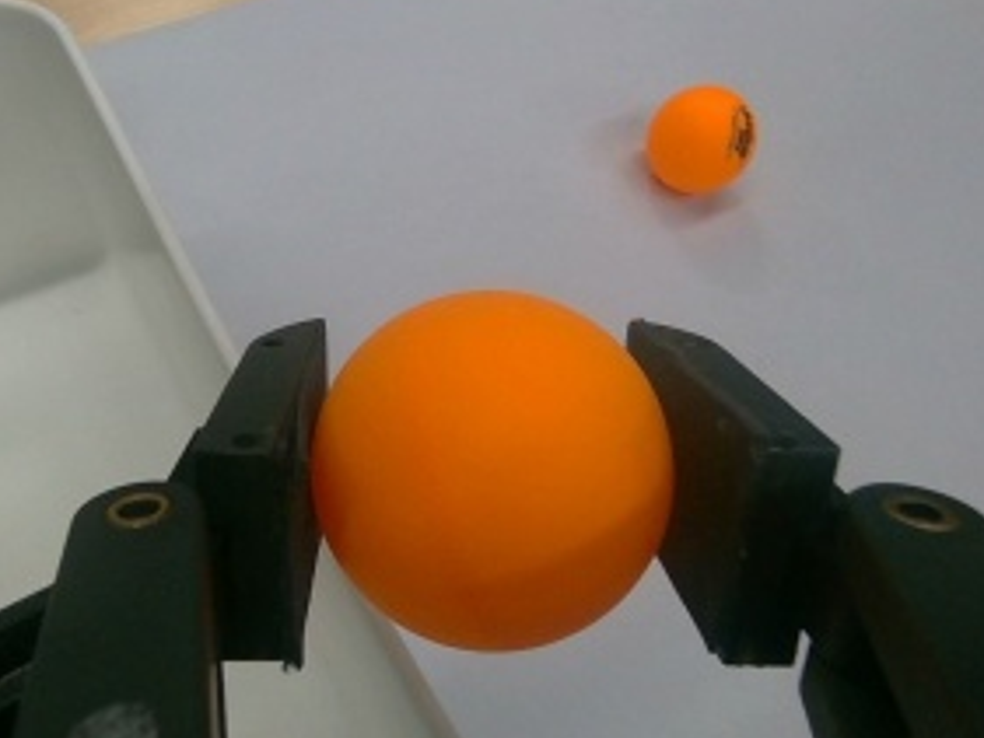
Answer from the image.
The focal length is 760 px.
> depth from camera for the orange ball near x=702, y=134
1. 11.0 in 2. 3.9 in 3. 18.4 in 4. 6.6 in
1. 11.0 in
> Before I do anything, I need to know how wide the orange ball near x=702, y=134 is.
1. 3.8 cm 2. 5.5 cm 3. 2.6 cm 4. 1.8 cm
1. 3.8 cm
